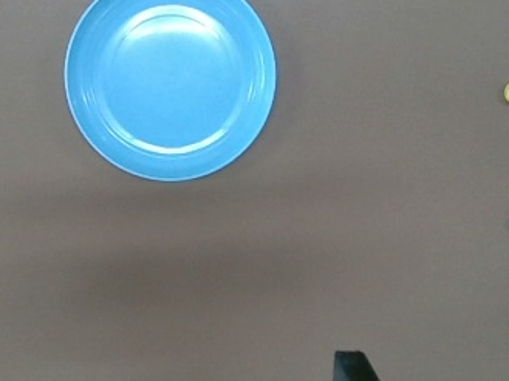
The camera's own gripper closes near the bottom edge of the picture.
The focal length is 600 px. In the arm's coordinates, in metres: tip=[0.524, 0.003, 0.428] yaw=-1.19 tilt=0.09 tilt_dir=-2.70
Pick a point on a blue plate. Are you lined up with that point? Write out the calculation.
Blue plate: at (169, 62)
Where the gripper would land: (183, 123)
Error right in the picture ≈ -0.012 m
Error up in the picture ≈ 0.059 m
Picture right, in the arm's axes = (cos(yaw), sin(yaw)) = (cos(-1.19), sin(-1.19)) = (0.372, -0.928)
Picture up, in the arm's axes = (-sin(yaw), cos(yaw)) = (0.928, 0.372)
Move = error right · picture right + error up · picture up = -0.012 · (0.372, -0.928) + 0.059 · (0.928, 0.372) = (0.050, 0.033) m
Goal = tip + move = (0.524, 0.003) + (0.050, 0.033) = (0.574, 0.036) m
Length of the move = √(0.050² + 0.033²) = 0.060 m
Lined up (within 0.02 m)? 0.060 ≥ 0.02, so no
